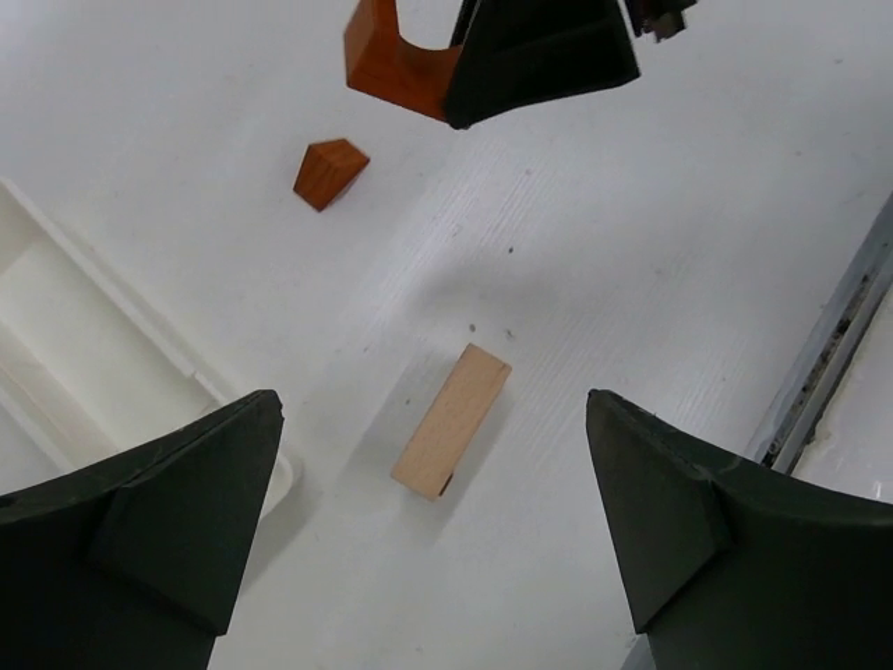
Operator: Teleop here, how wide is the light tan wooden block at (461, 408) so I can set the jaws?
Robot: 2.9 centimetres.
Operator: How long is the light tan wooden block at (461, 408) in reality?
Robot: 8.8 centimetres.
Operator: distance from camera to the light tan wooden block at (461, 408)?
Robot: 31.3 centimetres.
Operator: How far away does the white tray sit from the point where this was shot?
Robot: 39.1 centimetres.
